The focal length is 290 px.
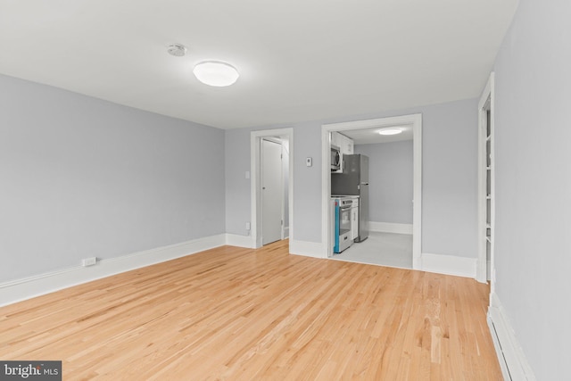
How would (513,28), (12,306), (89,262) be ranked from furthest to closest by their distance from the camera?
(89,262) → (12,306) → (513,28)

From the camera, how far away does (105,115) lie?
12.0 ft

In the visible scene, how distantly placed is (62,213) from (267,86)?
8.90ft

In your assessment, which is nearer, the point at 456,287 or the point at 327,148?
the point at 456,287

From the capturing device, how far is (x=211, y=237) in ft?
17.4

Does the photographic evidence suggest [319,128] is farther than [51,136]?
Yes

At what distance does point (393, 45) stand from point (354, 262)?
3053 millimetres

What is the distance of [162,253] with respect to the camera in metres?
4.40

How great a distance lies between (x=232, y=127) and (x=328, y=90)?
256 cm

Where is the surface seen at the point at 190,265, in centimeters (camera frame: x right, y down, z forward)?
(-139, 109, 420)

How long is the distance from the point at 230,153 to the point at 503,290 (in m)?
4.60

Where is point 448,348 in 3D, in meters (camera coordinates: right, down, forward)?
(1.15, 1.12, 2.04)

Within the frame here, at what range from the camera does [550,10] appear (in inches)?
47.4

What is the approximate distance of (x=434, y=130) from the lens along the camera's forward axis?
12.5 ft

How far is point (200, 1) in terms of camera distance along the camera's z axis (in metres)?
1.71

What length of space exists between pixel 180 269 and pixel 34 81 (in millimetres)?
2713

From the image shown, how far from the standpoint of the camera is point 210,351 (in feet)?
6.61

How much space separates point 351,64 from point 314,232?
2.81 m

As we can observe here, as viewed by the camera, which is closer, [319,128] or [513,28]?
[513,28]

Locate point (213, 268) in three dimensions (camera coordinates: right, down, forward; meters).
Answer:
(-1.01, 1.09, 4.06)

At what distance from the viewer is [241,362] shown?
1883 millimetres

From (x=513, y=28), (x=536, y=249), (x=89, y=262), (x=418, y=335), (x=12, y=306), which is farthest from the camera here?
(x=89, y=262)

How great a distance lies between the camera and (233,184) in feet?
18.3
